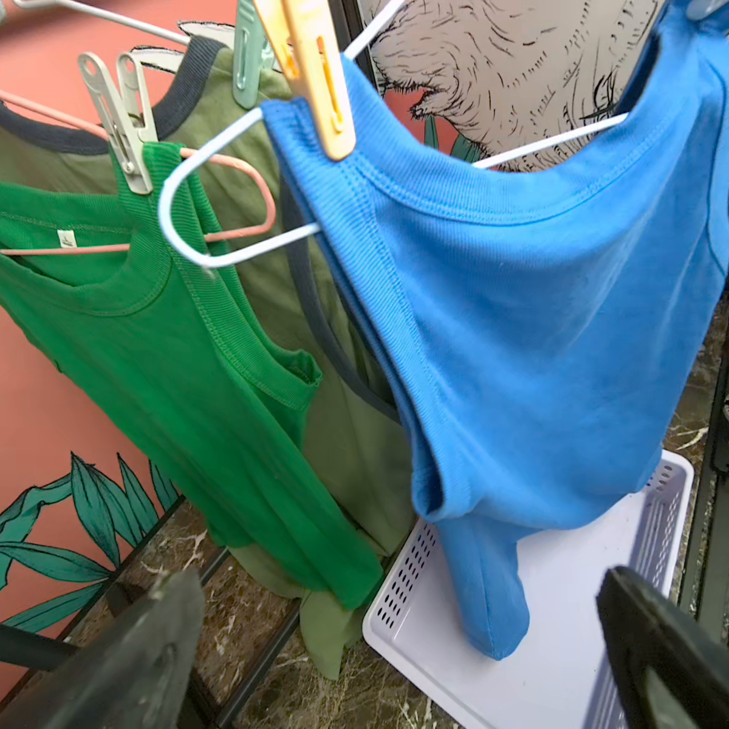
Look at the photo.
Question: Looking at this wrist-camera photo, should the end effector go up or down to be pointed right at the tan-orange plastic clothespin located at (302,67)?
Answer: Up.

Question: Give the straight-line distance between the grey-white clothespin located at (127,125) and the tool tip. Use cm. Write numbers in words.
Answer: Twenty-one centimetres.

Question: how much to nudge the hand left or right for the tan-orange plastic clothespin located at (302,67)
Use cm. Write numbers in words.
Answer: Left by three centimetres.

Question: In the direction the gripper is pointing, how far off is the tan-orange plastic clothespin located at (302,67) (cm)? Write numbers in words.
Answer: Ten centimetres.

